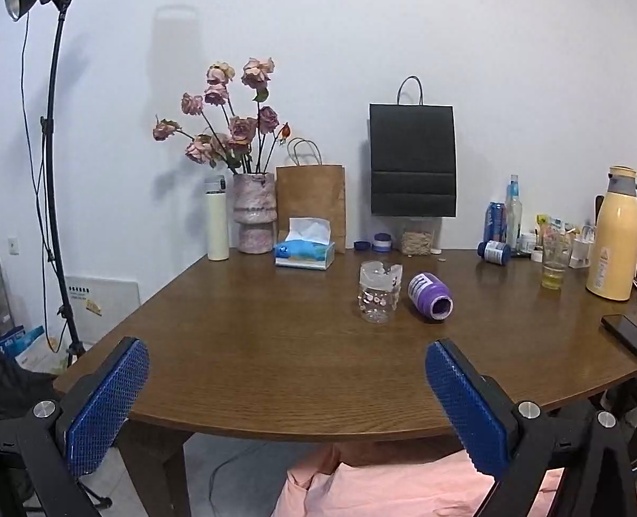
sensor-to-surface at (177, 222) distance: 106 cm
sensor-to-surface at (349, 508) distance: 27 cm
sensor-to-surface at (425, 299) distance: 53 cm
